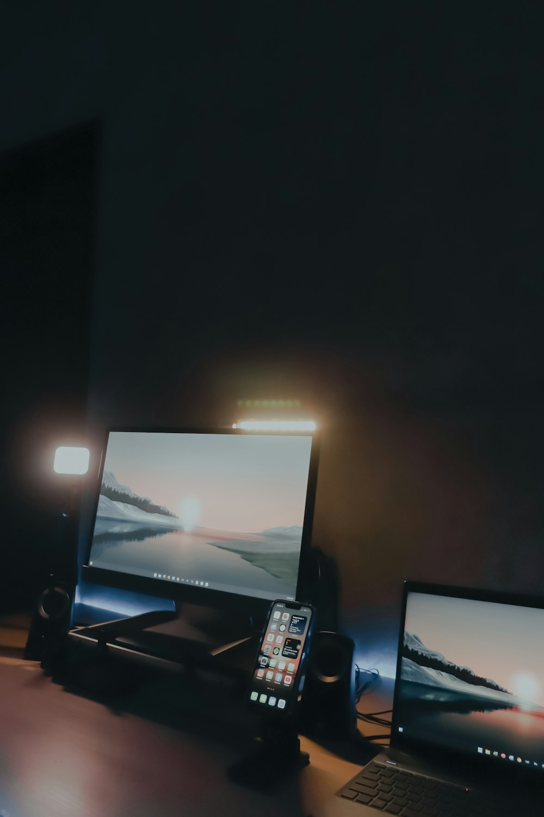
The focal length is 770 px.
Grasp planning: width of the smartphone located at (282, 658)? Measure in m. 0.070 m
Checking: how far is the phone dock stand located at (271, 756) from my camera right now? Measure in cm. 105.9 cm
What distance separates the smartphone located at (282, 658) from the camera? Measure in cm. 111.5 cm
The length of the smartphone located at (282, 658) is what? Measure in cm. 16.5 cm
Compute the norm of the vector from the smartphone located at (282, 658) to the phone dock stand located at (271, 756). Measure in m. 0.130 m
